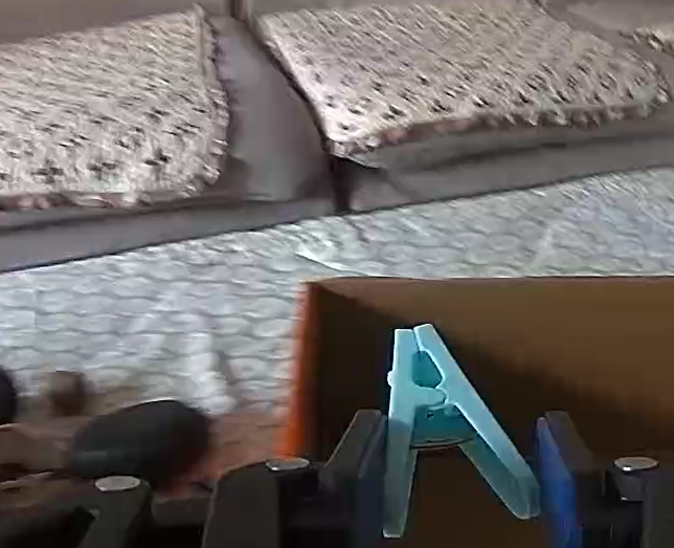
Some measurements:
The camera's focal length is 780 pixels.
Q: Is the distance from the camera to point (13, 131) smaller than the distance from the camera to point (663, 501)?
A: no
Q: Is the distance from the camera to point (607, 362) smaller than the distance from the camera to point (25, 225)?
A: yes
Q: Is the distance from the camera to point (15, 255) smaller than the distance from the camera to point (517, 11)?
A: yes
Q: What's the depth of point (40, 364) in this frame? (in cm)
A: approximately 46.8 centimetres
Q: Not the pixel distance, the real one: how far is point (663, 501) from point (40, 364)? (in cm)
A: approximately 44.2 centimetres
